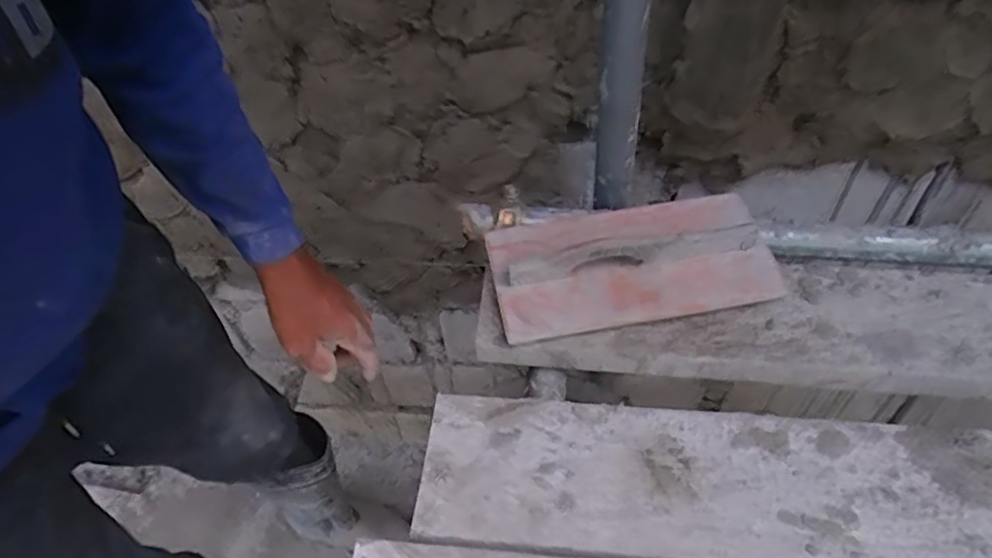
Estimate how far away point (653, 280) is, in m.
0.699
